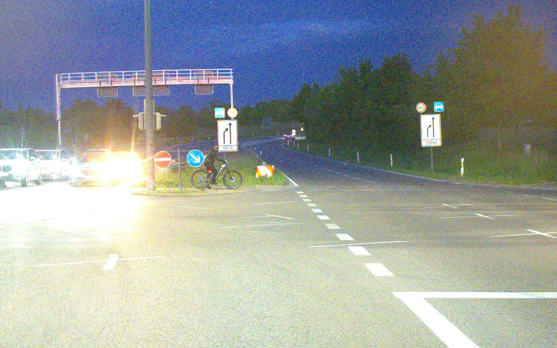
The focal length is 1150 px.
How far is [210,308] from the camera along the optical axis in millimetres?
11216

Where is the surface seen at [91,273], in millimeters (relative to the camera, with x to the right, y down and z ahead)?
(-2351, 1240, 14458)

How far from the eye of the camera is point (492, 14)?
69825 mm

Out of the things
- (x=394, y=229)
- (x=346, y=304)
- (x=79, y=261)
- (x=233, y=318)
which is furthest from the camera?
(x=394, y=229)

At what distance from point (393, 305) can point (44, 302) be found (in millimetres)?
3522

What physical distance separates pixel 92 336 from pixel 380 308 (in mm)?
3105

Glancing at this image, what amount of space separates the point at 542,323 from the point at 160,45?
33106mm

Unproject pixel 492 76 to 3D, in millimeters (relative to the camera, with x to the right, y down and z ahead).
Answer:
(13192, -5958, 71191)

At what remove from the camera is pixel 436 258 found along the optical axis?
55.4 ft

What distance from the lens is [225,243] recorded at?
1943cm

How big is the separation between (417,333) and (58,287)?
4.83m

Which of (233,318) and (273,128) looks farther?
(273,128)

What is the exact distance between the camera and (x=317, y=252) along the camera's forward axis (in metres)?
17.5

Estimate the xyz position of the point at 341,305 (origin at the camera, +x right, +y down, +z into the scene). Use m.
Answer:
(0.63, 1.31, 11.58)

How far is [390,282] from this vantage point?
13.5 meters

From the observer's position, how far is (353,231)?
22235 mm

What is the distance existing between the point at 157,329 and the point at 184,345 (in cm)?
83

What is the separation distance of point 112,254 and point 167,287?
4.32 metres

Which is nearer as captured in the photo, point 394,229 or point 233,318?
point 233,318

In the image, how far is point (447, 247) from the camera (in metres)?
18.7

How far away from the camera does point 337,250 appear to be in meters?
18.0

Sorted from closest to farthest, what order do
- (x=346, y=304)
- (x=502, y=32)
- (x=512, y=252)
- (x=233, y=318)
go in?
(x=233, y=318) → (x=346, y=304) → (x=512, y=252) → (x=502, y=32)

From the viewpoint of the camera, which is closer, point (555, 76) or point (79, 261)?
point (79, 261)
